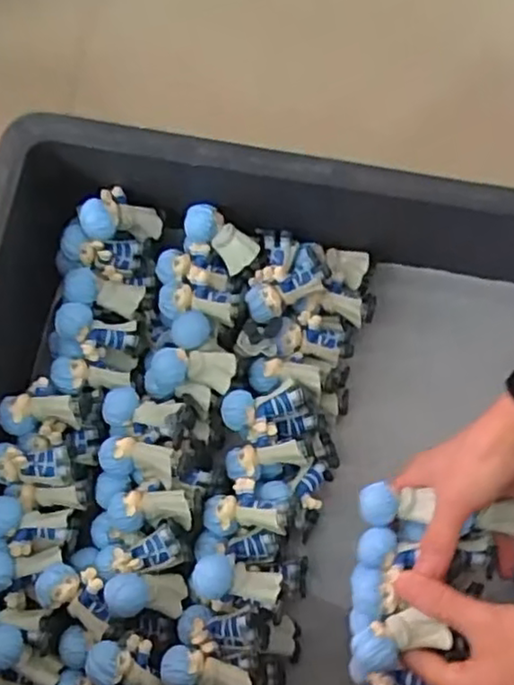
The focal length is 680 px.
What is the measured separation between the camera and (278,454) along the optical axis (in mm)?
461

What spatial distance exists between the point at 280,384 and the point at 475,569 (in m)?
0.181

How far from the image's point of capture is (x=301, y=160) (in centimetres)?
47.3

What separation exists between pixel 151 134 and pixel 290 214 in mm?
108

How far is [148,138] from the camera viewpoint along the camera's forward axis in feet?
1.573

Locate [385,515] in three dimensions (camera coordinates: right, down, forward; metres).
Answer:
(0.082, 0.112, 0.423)

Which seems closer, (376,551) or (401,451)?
(376,551)

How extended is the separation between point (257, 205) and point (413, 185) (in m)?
0.109

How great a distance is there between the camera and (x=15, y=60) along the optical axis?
116.7 cm

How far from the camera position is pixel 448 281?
54.7cm

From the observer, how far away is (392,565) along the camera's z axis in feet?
1.348

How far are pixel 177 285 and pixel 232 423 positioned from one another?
10.8cm

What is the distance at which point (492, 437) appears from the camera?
0.390 metres

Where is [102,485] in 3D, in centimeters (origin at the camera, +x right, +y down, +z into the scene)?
(-10.6, 10.0, 45.6)

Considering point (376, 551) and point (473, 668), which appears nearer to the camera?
point (473, 668)

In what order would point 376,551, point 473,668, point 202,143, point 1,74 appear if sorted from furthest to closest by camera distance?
point 1,74 > point 202,143 > point 376,551 > point 473,668

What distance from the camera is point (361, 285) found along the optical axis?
52.6 centimetres

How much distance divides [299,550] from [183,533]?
3.50 inches

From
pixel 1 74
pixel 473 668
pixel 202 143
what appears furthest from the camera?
pixel 1 74

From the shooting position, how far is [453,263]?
520 millimetres

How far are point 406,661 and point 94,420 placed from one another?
267 mm

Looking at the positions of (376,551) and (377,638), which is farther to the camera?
(376,551)

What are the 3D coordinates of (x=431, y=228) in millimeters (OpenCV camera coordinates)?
(120, -75, 489)
